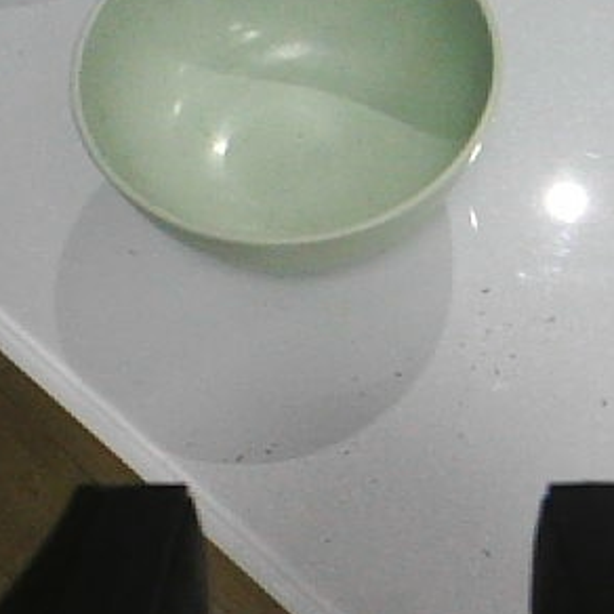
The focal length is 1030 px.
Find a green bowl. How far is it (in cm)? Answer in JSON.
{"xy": [289, 70], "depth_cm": 37.0}
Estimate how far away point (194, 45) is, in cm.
36.3
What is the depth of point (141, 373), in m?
0.337
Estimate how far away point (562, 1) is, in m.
0.404
